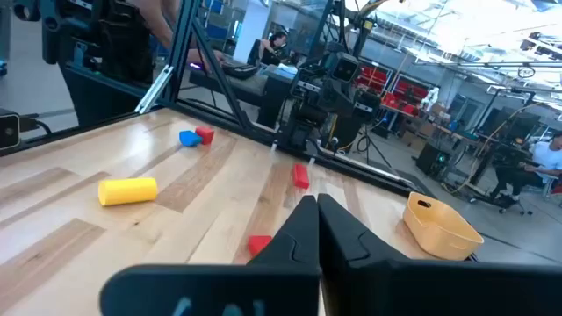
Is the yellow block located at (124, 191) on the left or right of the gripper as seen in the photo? left
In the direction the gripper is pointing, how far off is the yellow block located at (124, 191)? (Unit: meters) 0.214m
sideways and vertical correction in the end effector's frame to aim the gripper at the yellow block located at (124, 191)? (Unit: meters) 0.208m left, 0.102m down
